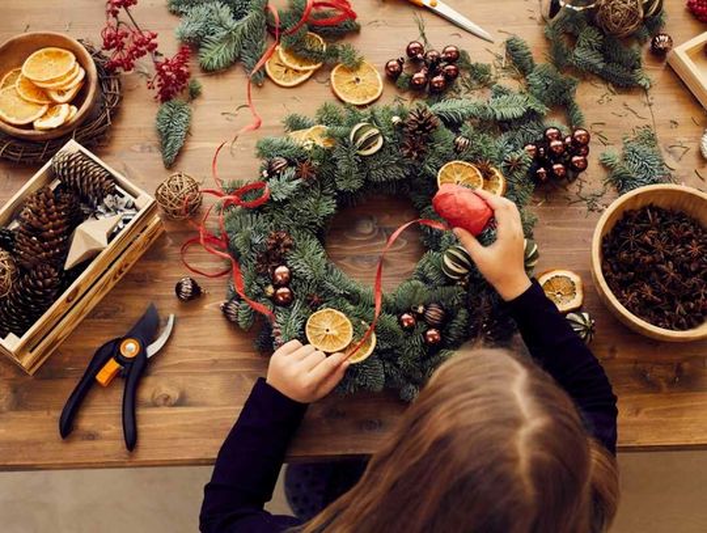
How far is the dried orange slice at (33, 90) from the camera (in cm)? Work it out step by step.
Edge pixels: (16, 80), (51, 103)
Real span ≈ 7.6 cm
Span in the image = √((51 - 16)² + (103 - 80)²) = 42 px
Focal length ≈ 740 px
Depth = focal length × real span / span in the image = 740 × 7.6 / 42 = 133.9 cm
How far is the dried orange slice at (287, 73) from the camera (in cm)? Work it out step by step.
Edge pixels: (266, 61), (307, 80)
Real span ≈ 8.6 cm
Span in the image = √((307 - 266)² + (80 - 61)²) = 45 px
Depth = focal length × real span / span in the image = 740 × 8.6 / 45 = 141.4 cm
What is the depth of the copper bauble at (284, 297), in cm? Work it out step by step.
Edge pixels: (273, 295), (293, 295)
Real span ≈ 3.3 cm
Span in the image = 293 - 273 = 20 px
Depth = focal length × real span / span in the image = 740 × 3.3 / 20 = 122.1 cm
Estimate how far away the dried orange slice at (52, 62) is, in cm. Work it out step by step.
Edge pixels: (21, 68), (76, 60)
Real span ≈ 10.1 cm
Span in the image = √((76 - 21)² + (68 - 60)²) = 56 px
Depth = focal length × real span / span in the image = 740 × 10.1 / 56 = 133.5 cm
